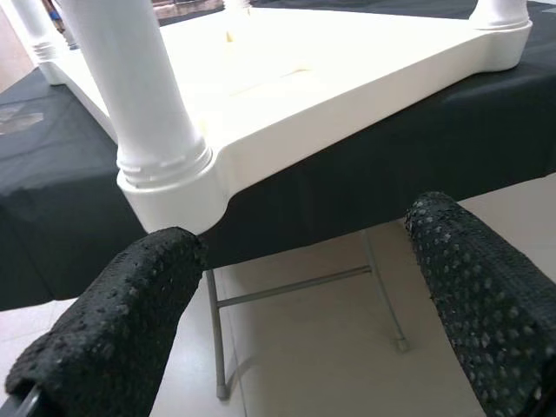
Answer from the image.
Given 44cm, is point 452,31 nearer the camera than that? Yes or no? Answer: Yes
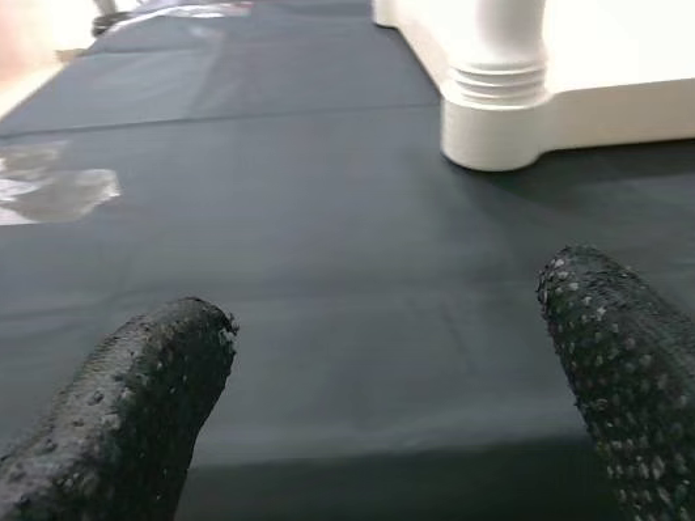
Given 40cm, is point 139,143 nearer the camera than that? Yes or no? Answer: Yes
